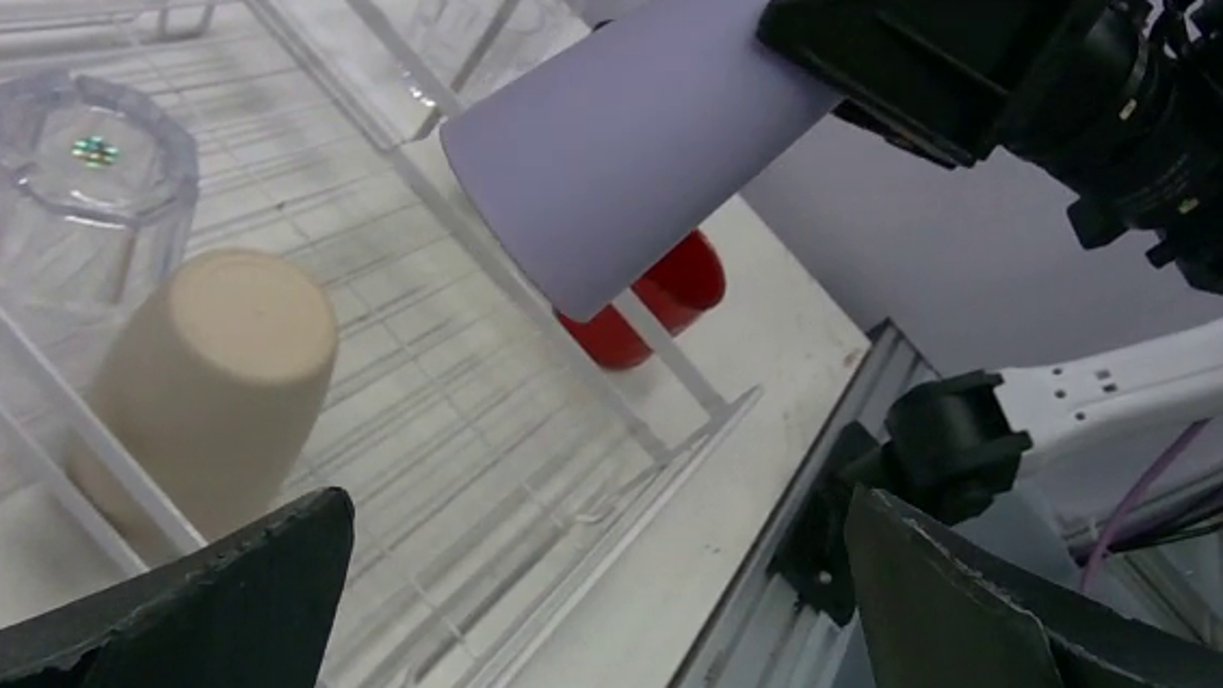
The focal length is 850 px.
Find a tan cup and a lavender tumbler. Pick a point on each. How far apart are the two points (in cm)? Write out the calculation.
Tan cup: at (211, 388), depth ~ 25.7 cm
Lavender tumbler: at (605, 154), depth ~ 26.4 cm
Difference across the image ~ 14.1 cm
Depth difference = 26.4 - 25.7 = 0.7 cm
Straight-line distance = sqrt(difference across the image**2 + depth difference**2) = sqrt(14.1**2 + 0.7**2) = 14.1 cm
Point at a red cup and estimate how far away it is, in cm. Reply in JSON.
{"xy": [687, 284], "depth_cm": 58.1}
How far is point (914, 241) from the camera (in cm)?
83.3
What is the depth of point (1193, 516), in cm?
80.1
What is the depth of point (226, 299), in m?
0.26
